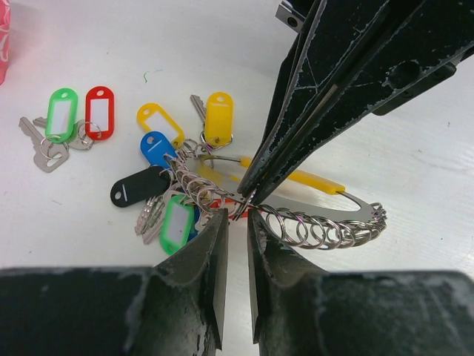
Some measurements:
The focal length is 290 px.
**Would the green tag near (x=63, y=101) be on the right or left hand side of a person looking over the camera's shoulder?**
left

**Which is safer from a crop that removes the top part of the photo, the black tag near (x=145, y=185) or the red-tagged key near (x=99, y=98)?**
the black tag

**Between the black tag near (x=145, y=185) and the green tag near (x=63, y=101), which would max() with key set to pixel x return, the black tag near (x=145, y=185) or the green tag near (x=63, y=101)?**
the black tag

